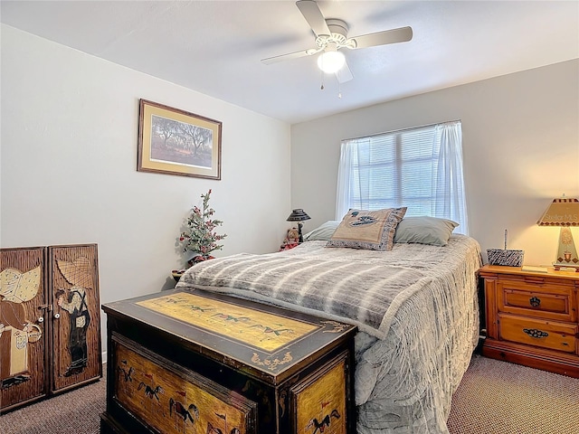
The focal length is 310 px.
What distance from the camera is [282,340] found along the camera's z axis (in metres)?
1.11

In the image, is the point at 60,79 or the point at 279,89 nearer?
the point at 60,79

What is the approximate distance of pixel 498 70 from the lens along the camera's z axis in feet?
9.12

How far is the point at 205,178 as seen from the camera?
333 centimetres

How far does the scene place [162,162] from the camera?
116 inches

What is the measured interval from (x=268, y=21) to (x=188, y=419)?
88.7 inches

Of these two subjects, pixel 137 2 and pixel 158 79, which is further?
pixel 158 79

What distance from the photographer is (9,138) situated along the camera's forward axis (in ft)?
6.85

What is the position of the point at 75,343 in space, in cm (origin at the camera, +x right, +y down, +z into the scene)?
(-148, 87, 215)

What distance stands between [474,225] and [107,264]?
3.37 m

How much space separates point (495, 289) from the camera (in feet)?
8.24

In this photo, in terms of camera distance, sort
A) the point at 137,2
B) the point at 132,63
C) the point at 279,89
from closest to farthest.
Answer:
1. the point at 137,2
2. the point at 132,63
3. the point at 279,89

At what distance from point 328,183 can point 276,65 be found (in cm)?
175

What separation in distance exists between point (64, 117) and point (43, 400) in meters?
1.95

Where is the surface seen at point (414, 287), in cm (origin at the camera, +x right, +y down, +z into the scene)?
(57, 32, 142)

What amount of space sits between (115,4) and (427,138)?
9.66 feet

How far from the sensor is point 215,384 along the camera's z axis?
1.10m

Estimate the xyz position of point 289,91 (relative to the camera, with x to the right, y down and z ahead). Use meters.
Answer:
(0.00, -1.30, 3.23)

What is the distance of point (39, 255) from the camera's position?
2.08m

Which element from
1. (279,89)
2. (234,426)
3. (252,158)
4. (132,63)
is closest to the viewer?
(234,426)

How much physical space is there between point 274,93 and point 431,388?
9.66ft

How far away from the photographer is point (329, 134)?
4051 millimetres

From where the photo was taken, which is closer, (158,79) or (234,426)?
(234,426)
